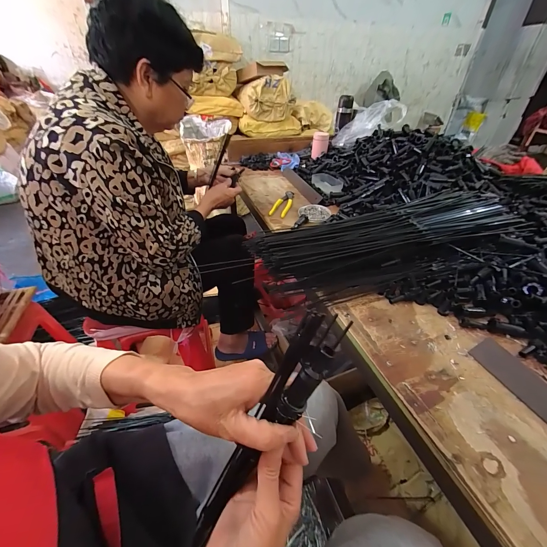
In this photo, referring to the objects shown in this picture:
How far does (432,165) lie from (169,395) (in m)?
0.903

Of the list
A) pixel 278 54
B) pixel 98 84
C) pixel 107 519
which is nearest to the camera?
pixel 107 519

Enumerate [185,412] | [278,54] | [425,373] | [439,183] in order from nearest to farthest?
1. [185,412]
2. [425,373]
3. [439,183]
4. [278,54]

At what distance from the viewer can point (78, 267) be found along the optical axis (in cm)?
65.5

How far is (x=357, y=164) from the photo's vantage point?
0.892 m

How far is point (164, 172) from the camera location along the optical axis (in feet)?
2.234

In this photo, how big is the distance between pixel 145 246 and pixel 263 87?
66.88 inches

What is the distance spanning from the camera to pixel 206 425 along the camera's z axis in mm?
238

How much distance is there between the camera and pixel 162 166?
652 millimetres

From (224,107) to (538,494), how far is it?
2.343 meters

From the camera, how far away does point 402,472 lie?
0.870m

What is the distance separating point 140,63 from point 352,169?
63.4cm

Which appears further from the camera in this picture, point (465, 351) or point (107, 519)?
point (465, 351)

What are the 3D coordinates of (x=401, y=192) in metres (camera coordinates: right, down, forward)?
(0.371, -0.235, 0.782)

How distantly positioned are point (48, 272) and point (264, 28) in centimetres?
245.8

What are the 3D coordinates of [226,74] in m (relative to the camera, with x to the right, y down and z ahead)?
(-0.328, -1.394, 1.895)

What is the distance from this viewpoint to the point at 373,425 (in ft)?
3.162

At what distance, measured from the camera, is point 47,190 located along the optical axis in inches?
22.29

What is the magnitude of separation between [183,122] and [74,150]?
167.5 centimetres

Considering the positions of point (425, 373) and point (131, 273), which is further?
point (131, 273)

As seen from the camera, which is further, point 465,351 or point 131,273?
point 131,273

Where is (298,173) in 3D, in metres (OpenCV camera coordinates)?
(0.092, -0.368, 0.995)

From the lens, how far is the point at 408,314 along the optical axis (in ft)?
1.578
